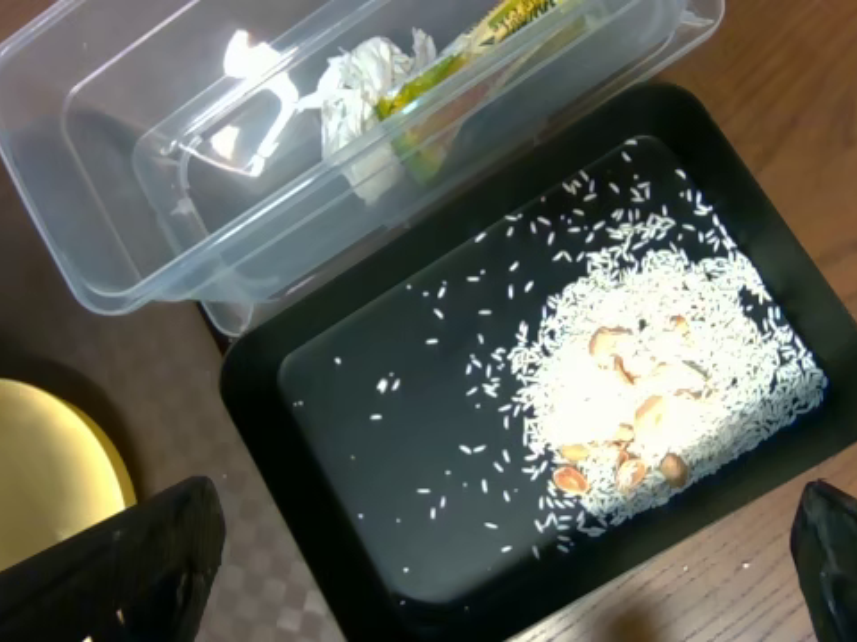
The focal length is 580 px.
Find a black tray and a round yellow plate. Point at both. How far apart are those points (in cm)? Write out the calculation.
Black tray: pixel (345, 464), depth ≈ 31.3 cm
Round yellow plate: pixel (31, 475), depth ≈ 33.8 cm
Difference in the image plane ≈ 19.4 cm
Depth difference = 33.8 - 31.3 = 2.5 cm
Total distance = √(difference in the image plane² + depth difference²) = √(19.4² + 2.5²) = 19.6 cm
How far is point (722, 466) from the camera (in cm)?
28.5
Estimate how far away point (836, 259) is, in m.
0.288
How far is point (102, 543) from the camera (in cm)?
7.2
